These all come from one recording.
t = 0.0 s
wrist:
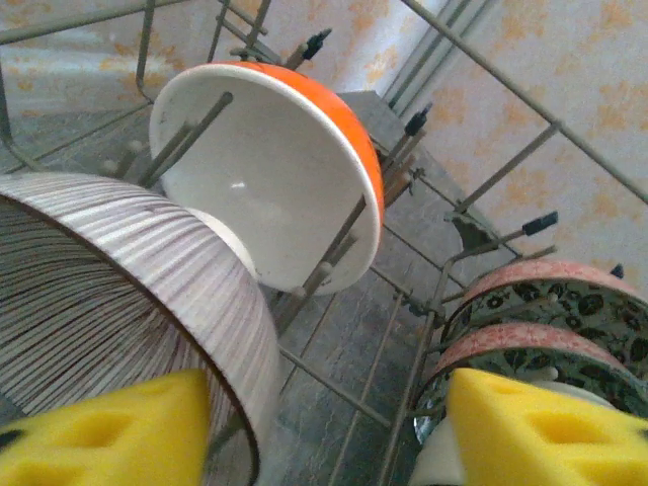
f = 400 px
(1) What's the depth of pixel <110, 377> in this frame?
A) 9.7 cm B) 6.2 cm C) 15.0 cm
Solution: C
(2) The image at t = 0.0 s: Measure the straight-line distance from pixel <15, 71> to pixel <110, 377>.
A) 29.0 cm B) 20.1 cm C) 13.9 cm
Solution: B
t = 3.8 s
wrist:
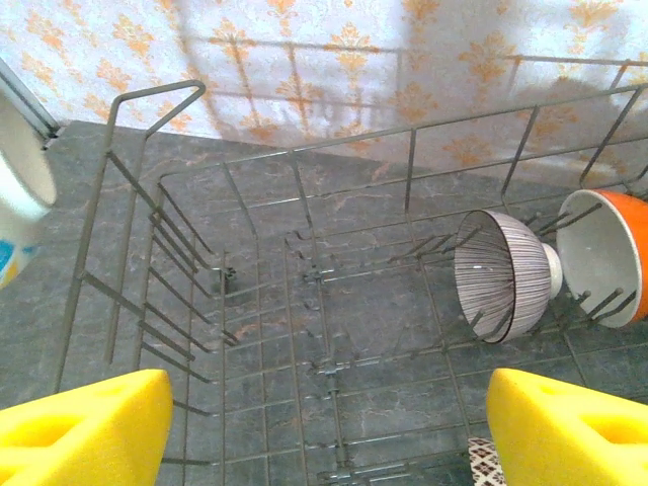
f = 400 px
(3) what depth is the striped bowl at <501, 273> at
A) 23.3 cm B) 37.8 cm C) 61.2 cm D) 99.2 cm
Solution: B
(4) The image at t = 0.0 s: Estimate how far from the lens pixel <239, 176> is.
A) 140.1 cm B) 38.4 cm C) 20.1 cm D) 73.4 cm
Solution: C
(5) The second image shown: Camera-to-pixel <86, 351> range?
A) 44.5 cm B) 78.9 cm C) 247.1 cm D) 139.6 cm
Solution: A
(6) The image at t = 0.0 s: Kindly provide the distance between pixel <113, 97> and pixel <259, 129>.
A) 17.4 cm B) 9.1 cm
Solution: A
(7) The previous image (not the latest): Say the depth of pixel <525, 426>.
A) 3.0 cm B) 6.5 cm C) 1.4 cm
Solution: B
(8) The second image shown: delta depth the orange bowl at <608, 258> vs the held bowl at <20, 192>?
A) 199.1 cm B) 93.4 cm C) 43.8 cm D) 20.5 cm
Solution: D
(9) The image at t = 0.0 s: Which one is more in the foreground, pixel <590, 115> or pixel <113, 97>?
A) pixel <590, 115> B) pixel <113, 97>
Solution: B
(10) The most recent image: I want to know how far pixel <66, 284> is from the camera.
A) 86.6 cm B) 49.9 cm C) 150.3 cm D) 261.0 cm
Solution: B
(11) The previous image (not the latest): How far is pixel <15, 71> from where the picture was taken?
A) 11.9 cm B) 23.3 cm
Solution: B
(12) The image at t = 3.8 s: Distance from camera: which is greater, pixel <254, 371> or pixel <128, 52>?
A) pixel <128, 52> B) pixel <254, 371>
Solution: A
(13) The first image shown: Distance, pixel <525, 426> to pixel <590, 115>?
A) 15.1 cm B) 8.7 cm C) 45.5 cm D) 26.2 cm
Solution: C
